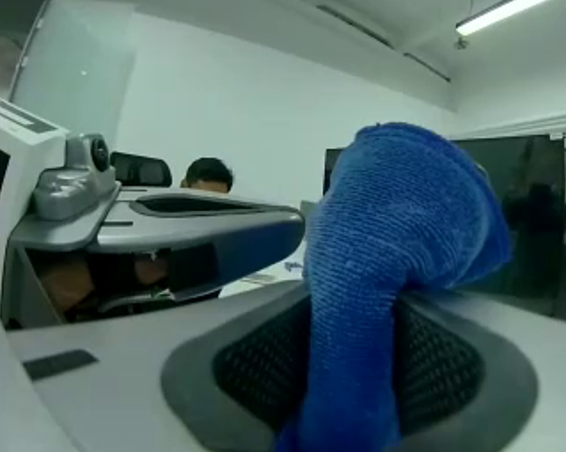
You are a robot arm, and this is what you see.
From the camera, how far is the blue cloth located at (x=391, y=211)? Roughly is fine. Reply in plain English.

As far as I can tell, the blue cloth located at (x=391, y=211) is 9 cm from the camera.

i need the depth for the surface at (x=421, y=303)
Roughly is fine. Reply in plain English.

The distance from the camera to the surface at (x=421, y=303) is 8 cm.

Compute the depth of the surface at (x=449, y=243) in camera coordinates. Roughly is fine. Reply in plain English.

The distance between the lens and the surface at (x=449, y=243) is 9 cm.

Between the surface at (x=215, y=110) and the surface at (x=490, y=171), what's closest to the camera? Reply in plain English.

Comparing the surface at (x=215, y=110) and the surface at (x=490, y=171), the smaller distance from the camera belongs to the surface at (x=490, y=171).

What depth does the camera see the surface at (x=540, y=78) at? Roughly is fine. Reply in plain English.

From the lens, the surface at (x=540, y=78) is about 192 cm away.

